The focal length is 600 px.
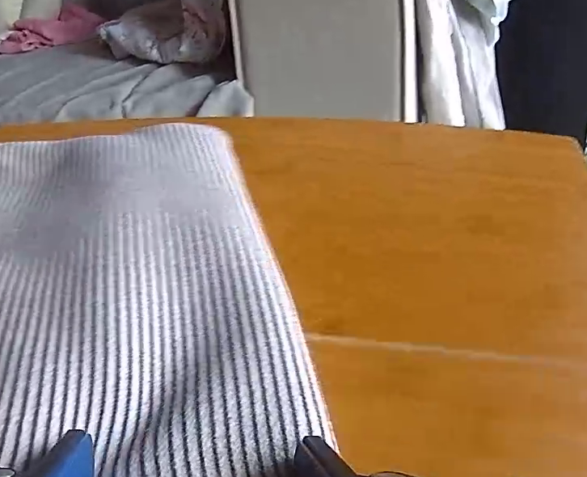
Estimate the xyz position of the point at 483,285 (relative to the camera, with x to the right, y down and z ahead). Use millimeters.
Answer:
(86, 19, 263)

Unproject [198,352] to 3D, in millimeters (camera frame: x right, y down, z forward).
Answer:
(-27, 32, 167)

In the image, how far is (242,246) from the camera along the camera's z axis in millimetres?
207

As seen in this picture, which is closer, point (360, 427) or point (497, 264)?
point (360, 427)

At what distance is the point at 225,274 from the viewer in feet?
0.642

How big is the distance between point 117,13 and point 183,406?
137.7 cm

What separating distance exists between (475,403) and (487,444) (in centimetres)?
1.9

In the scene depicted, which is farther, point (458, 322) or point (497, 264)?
point (497, 264)

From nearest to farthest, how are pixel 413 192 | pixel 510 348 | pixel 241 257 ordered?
1. pixel 241 257
2. pixel 510 348
3. pixel 413 192

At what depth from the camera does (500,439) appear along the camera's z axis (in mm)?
185

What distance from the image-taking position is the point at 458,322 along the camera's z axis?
241 mm

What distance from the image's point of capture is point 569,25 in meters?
1.141

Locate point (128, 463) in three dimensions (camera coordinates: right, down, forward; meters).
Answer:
(-0.038, 0.054, 0.133)

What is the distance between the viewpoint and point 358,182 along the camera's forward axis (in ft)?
1.175

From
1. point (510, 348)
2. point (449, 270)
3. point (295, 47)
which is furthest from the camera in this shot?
point (295, 47)

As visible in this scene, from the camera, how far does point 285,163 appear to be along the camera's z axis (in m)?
0.388

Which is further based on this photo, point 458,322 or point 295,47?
point 295,47

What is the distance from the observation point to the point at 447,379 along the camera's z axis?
21.1 cm

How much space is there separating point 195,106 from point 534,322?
716mm

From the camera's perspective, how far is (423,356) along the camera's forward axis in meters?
0.223

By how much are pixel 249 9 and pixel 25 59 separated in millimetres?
642

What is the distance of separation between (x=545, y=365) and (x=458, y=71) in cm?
88.0

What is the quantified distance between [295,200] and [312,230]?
36 mm
